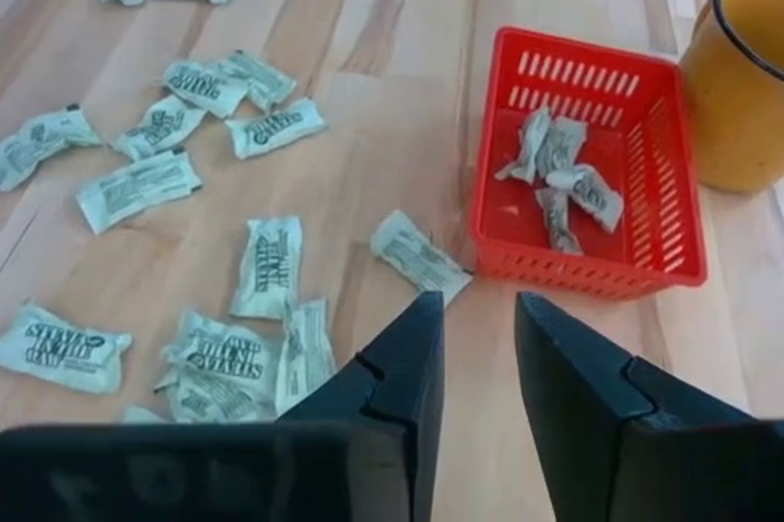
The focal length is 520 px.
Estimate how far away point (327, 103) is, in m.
0.335
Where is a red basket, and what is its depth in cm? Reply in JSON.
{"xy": [613, 88], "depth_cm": 32.7}
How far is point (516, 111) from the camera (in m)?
0.347
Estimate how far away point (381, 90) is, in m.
0.347
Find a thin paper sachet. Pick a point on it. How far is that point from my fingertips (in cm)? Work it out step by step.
Where the fingertips would meet: pixel (491, 320), depth: about 10.9 cm
Thin paper sachet: pixel (63, 353), depth: about 23.1 cm
Forward = object depth - fingertip depth = 23.1 - 10.9 = 12.2 cm
Right of the fingertips: about -17.9 cm
Down from the fingertips: about 3.6 cm
Straight-line distance = sqrt(forward^2 + right^2 + down^2) = sqrt(12.2^2 + (-17.9)^2 + 3.6^2) = 22.0 cm
